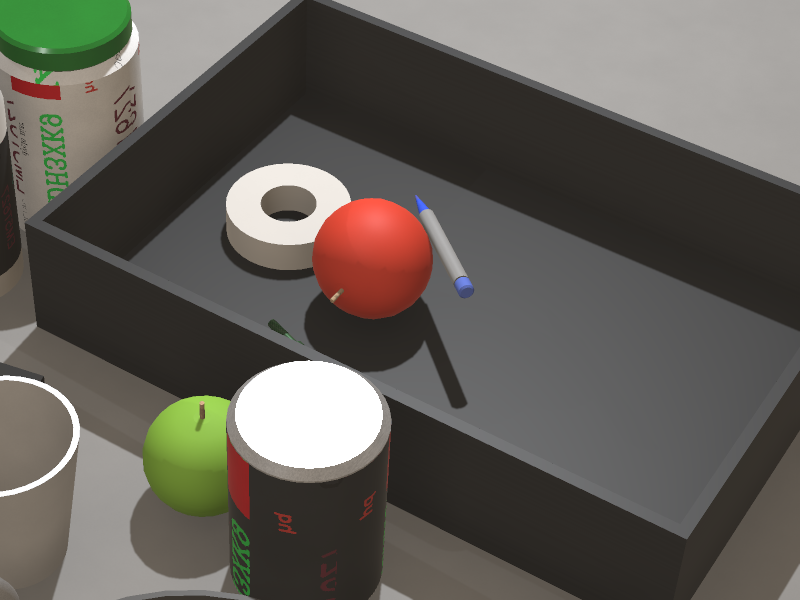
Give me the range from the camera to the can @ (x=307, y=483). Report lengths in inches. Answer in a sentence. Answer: It's roughly 33.0 inches from the lens.
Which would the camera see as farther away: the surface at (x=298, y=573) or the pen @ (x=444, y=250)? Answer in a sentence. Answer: That's the pen @ (x=444, y=250).
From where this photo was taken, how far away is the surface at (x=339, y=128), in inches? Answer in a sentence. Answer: The surface at (x=339, y=128) sits about 46.6 inches away.
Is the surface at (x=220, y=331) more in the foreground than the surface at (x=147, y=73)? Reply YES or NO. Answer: YES
